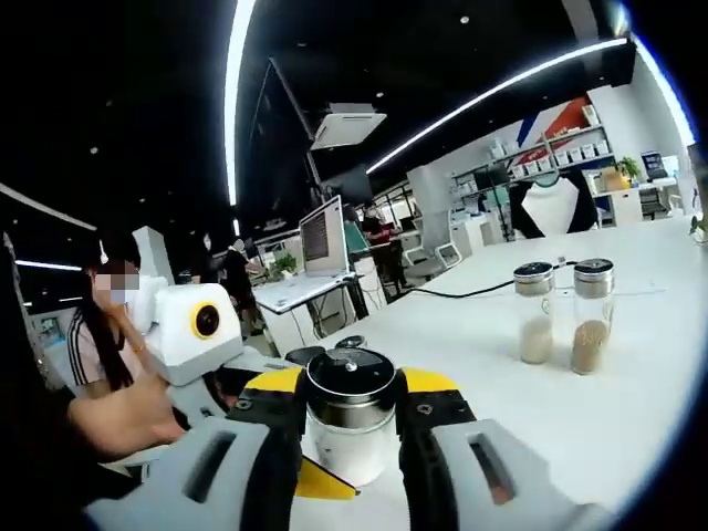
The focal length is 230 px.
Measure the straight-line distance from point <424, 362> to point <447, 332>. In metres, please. Best guess: 0.096m.
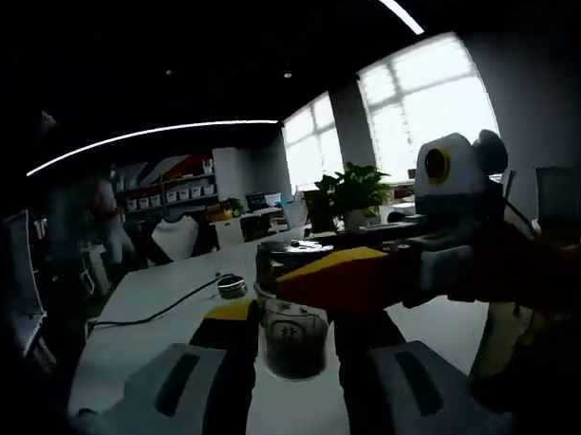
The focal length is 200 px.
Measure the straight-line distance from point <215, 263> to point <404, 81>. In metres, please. Best guess: 2.794m.
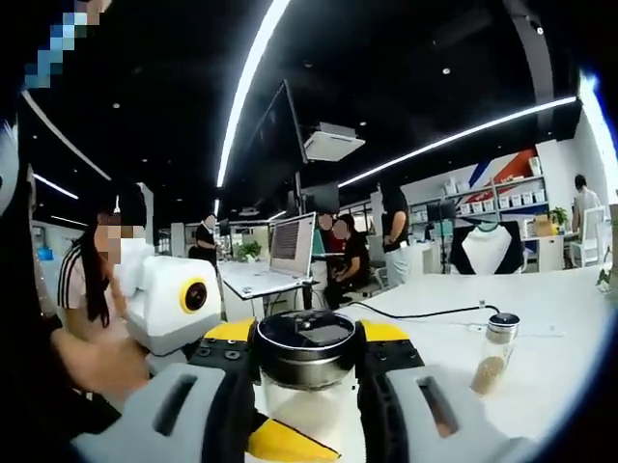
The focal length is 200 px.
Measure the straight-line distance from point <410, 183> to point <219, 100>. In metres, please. Best guess: 5.424m.
